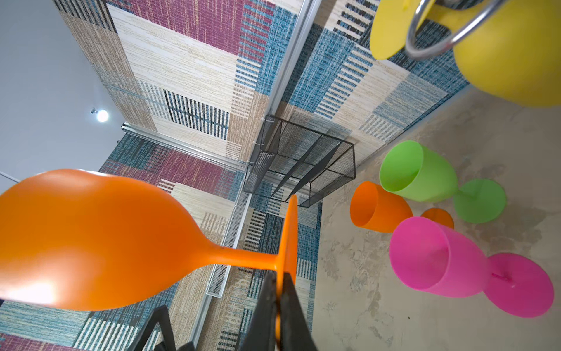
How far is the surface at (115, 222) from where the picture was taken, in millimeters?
103
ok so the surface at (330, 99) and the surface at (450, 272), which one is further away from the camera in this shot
surface at (330, 99)
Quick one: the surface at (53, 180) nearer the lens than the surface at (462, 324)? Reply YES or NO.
YES
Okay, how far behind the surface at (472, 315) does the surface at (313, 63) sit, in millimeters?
179
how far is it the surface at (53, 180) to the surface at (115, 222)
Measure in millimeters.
41
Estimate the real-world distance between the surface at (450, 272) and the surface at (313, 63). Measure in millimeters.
457
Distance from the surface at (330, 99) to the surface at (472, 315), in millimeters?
500
